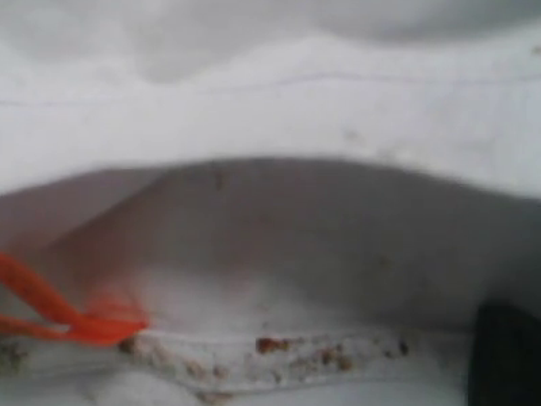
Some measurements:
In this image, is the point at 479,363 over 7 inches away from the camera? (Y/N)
N
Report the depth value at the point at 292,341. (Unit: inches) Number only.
4.6
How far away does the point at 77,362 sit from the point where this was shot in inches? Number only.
4.7
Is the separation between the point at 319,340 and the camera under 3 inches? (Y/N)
N
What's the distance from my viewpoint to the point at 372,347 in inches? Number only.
4.7
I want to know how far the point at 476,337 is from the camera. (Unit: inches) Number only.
4.8
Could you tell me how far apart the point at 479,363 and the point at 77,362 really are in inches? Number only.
2.8
